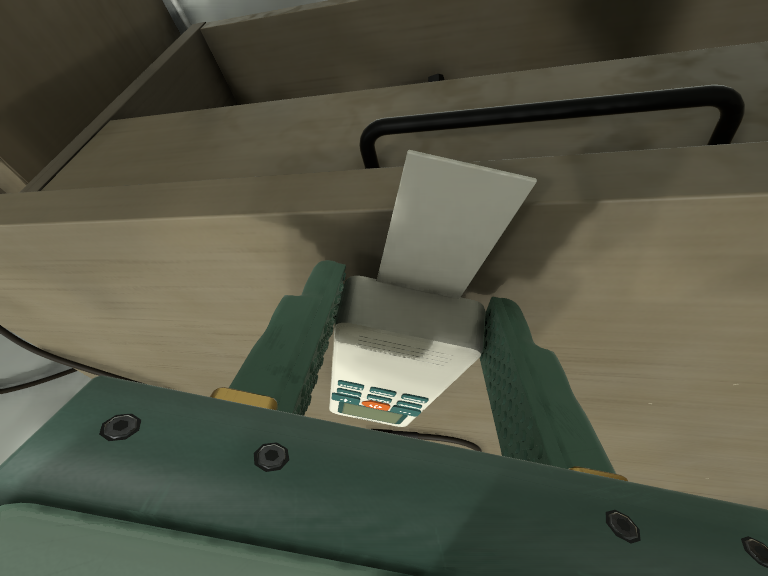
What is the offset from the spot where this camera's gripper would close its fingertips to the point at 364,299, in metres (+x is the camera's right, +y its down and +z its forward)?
(-0.017, -0.002, -0.012)

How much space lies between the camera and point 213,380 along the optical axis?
0.317 m

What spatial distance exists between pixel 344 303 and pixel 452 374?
54 mm

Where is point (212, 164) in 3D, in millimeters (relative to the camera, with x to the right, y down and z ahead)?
(-111, -80, 268)

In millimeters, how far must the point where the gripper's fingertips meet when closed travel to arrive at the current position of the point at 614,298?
81

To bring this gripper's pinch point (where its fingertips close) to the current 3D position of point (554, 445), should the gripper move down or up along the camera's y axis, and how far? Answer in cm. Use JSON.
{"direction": "down", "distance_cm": 2.8}

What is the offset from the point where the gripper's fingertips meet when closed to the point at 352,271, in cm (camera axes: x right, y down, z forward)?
(-2.4, -1.3, 2.5)

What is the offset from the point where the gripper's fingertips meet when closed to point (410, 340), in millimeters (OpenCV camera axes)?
(-2, 12, -14)

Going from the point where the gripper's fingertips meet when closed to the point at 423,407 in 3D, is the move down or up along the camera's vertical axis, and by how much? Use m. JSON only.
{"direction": "down", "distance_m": 0.057}

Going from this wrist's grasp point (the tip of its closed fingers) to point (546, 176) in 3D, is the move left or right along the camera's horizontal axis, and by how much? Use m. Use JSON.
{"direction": "right", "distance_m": 0.044}

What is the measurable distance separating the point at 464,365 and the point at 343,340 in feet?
0.147

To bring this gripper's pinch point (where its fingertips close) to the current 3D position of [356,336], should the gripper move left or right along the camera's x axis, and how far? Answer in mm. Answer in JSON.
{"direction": "left", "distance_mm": 20}

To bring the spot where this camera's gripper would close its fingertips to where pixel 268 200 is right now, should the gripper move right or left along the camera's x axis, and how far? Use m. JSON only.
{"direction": "left", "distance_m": 0.056}

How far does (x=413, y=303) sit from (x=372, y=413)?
0.127 meters

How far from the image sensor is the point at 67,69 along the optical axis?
1.274 ft

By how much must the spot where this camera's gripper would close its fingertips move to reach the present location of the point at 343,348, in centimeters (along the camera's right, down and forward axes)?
(-2.6, 1.7, 0.4)

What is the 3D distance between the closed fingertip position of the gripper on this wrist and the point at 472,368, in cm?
9.6

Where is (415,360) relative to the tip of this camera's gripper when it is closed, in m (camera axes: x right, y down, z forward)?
(0.001, 0.021, 0.002)

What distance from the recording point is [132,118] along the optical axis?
13.39 inches

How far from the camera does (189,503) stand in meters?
0.049
